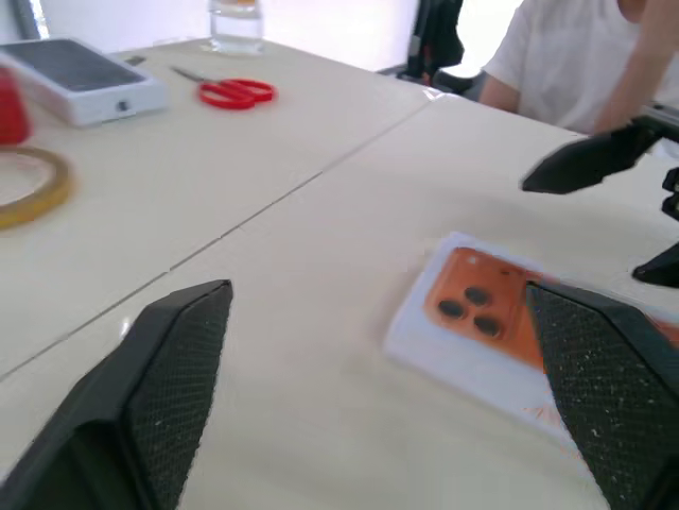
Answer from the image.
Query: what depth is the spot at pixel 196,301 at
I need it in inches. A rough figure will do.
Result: About 3 inches.
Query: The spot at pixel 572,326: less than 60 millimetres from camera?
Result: No.
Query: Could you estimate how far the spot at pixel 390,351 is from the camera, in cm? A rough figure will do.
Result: I'd say 22 centimetres.
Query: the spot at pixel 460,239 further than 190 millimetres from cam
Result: Yes.
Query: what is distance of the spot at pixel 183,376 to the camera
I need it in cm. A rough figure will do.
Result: Around 7 centimetres.
